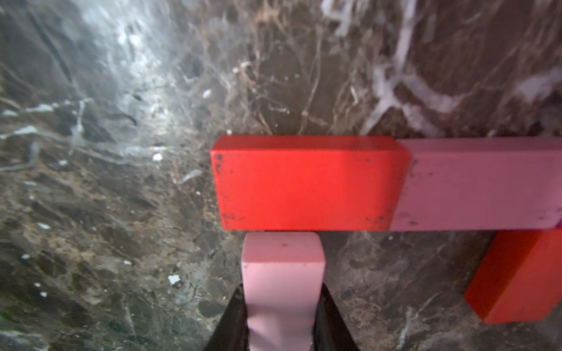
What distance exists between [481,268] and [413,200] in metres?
0.076

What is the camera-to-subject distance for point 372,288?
0.111m

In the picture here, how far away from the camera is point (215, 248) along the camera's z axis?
9.7 centimetres

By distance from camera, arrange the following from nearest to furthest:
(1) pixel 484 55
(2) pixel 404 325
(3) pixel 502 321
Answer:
(1) pixel 484 55, (3) pixel 502 321, (2) pixel 404 325

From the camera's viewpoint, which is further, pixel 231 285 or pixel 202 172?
pixel 231 285

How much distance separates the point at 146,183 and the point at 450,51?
0.378 ft

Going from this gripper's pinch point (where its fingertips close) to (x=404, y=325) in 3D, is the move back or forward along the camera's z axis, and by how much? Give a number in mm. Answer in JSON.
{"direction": "forward", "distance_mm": 33}

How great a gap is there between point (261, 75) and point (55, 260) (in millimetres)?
134

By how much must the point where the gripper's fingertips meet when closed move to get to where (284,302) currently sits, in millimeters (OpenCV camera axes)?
(1, -7, -19)

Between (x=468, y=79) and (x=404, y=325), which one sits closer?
(x=468, y=79)

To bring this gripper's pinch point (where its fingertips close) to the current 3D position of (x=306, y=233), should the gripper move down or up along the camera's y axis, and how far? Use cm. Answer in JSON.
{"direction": "up", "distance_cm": 3.1}

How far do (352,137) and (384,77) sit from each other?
0.064 ft

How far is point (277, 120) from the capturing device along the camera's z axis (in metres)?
0.069

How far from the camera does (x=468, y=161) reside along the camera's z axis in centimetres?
6.1

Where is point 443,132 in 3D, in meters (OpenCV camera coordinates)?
(0.060, -0.016, 0.072)

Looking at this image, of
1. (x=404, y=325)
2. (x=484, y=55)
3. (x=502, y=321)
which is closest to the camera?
(x=484, y=55)

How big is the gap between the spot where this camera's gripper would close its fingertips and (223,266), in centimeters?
3.2

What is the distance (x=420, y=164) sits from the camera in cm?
6.1

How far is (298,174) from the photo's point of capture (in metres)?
0.063

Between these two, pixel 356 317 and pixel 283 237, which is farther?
pixel 356 317

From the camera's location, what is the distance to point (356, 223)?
2.80 inches

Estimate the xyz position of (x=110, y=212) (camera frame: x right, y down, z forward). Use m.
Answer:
(-0.074, 0.013, 0.087)

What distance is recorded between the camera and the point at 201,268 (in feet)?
0.339

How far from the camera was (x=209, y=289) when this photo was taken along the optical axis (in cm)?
11.1

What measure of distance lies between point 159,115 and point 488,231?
0.149m

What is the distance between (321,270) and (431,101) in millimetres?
66

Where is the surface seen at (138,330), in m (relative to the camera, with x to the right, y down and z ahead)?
(-0.093, 0.093, 0.131)
